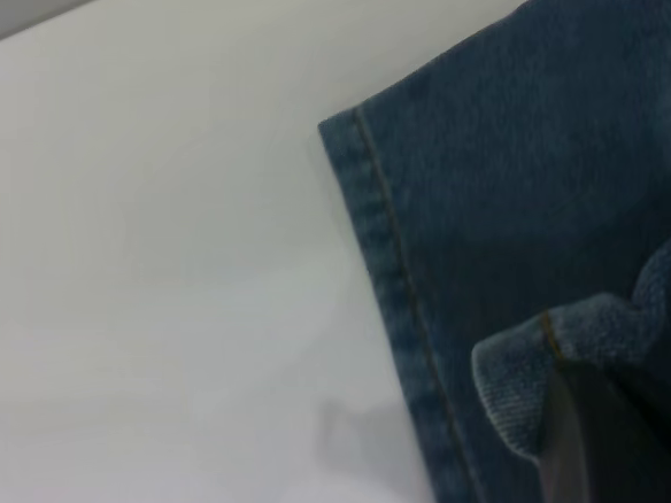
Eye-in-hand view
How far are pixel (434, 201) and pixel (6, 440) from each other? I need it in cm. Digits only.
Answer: 20.6
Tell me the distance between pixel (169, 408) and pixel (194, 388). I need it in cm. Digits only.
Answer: 1.3
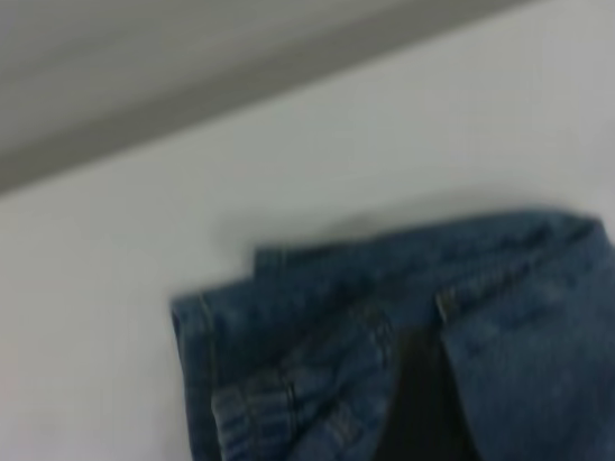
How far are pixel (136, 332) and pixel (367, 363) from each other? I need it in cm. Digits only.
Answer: 14.1
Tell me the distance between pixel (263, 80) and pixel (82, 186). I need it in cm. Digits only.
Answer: 13.5
